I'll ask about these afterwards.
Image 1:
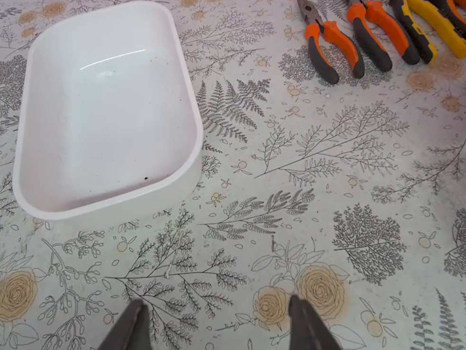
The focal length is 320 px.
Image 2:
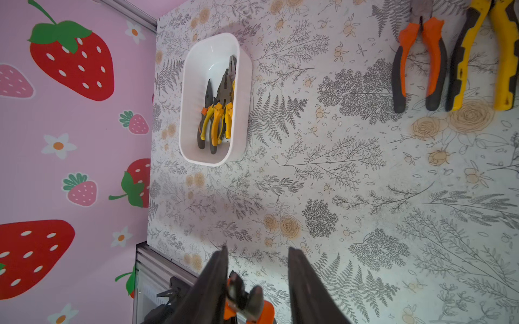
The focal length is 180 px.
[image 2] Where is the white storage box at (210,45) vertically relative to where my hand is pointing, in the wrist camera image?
11.8 centimeters up
